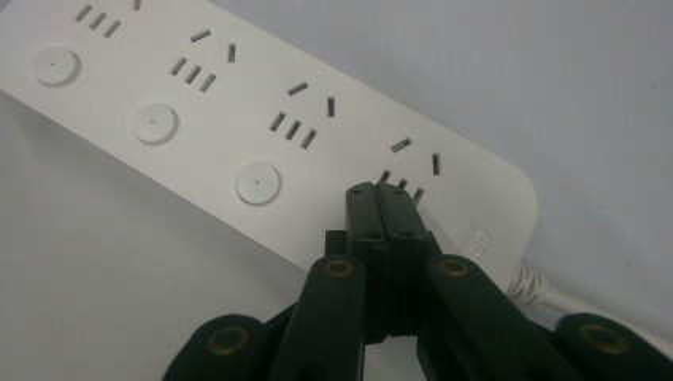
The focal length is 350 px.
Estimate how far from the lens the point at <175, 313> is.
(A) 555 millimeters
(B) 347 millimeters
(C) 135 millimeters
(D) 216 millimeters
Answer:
C
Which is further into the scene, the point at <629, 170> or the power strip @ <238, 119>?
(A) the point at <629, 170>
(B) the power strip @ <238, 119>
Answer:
A
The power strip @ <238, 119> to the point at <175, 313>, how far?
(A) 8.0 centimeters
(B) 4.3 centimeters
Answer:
A
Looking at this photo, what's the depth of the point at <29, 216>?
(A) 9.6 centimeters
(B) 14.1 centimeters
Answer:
B
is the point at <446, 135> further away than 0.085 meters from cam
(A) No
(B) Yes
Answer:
B
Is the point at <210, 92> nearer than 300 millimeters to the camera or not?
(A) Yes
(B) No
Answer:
A
